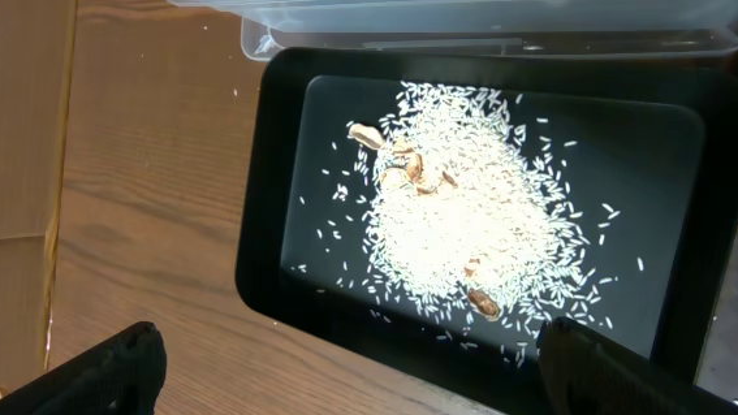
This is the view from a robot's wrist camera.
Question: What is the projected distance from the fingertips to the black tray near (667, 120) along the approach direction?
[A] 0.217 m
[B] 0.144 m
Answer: [B] 0.144 m

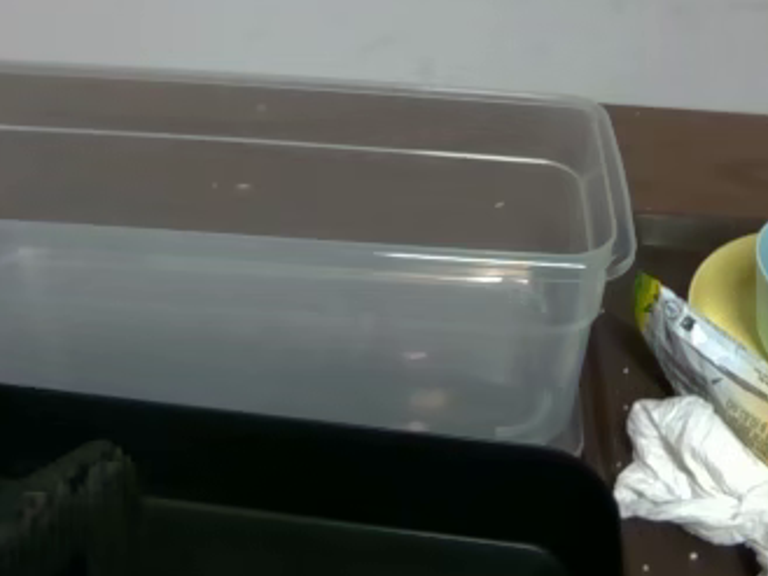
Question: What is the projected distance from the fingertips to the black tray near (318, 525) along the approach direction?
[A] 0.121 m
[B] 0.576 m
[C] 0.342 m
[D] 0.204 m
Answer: [A] 0.121 m

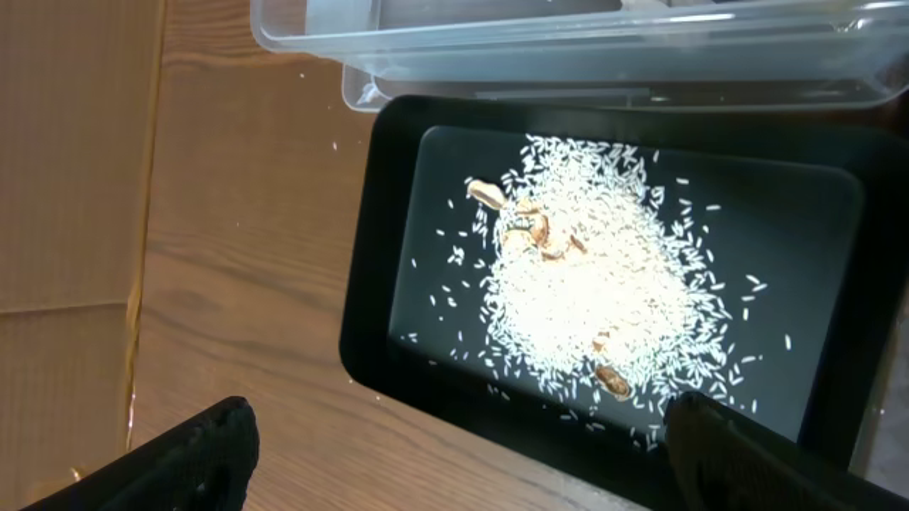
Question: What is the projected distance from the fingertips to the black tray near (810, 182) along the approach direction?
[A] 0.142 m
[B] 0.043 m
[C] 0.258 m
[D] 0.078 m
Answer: [A] 0.142 m

